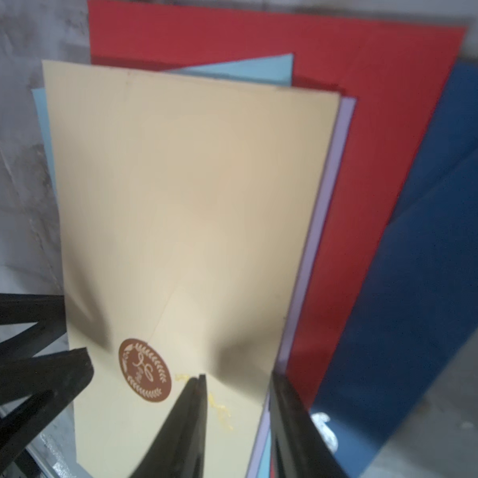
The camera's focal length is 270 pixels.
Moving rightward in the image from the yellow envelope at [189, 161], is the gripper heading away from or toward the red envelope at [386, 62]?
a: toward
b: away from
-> a: toward
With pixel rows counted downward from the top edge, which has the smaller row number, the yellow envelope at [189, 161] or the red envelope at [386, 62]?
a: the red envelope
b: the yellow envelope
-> a: the red envelope
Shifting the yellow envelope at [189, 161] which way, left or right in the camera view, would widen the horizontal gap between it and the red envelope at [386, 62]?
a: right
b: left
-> b: left
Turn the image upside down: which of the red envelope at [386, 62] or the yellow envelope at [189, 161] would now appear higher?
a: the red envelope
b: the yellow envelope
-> b: the yellow envelope
